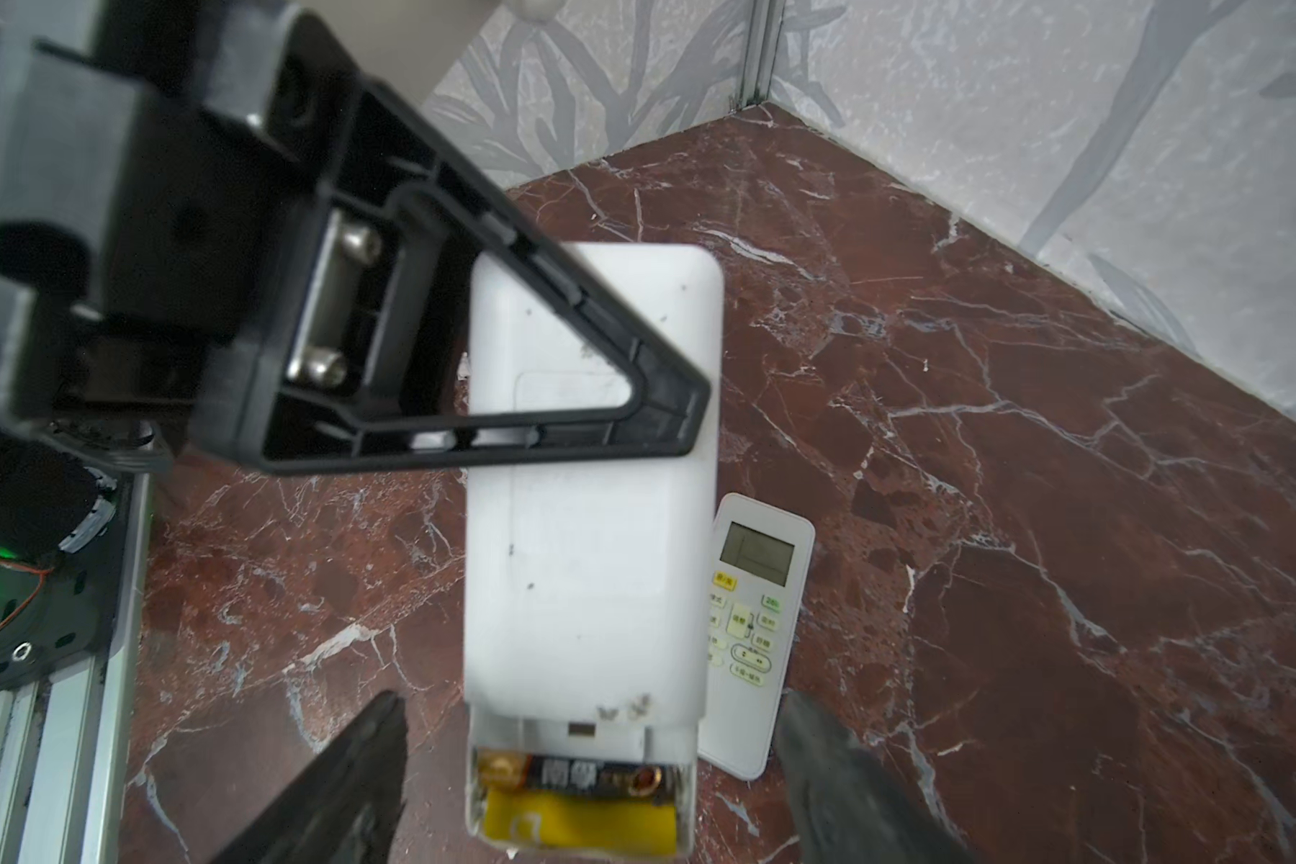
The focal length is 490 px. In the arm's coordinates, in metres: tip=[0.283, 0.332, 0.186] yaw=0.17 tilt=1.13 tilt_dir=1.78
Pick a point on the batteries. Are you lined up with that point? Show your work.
Batteries: at (580, 819)
Where the gripper would land if it went straight down: (583, 720)
Gap right in the image ≈ -0.002 m
Gap up in the image ≈ -0.015 m
Image right, in the arm's axes = (cos(yaw), sin(yaw)) = (cos(0.17), sin(0.17)) = (0.986, 0.169)
Image up, in the arm's axes = (-sin(yaw), cos(yaw)) = (-0.169, 0.986)
Move = gap right × image right + gap up × image up = -0.002 × (0.986, 0.169) + (-0.015) × (-0.169, 0.986) = (0.001, -0.015) m
New position = tip + move = (0.283, 0.332) + (0.001, -0.015) = (0.284, 0.317) m
Length of the move = √(0.001² + (-0.015)²) = 0.015 m
Lined up (within 0.02 m)? 0.015 < 0.02, so yes
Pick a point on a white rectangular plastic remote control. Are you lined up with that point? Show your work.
White rectangular plastic remote control: at (587, 560)
Where the gripper would land if it went straight down: (583, 720)
Gap right in the image ≈ 0.002 m
Gap up in the image ≈ 0.025 m
Image right, in the arm's axes = (cos(yaw), sin(yaw)) = (cos(0.17), sin(0.17)) = (0.986, 0.169)
Image up, in the arm's axes = (-sin(yaw), cos(yaw)) = (-0.169, 0.986)
Move = gap right × image right + gap up × image up = 0.002 × (0.986, 0.169) + 0.025 × (-0.169, 0.986) = (-0.002, 0.025) m
New position = tip + move = (0.283, 0.332) + (-0.002, 0.025) = (0.281, 0.357) m
Length of the move = √((-0.002)² + 0.025²) = 0.025 m
Lined up (within 0.02 m)? 0.025 ≥ 0.02, so no
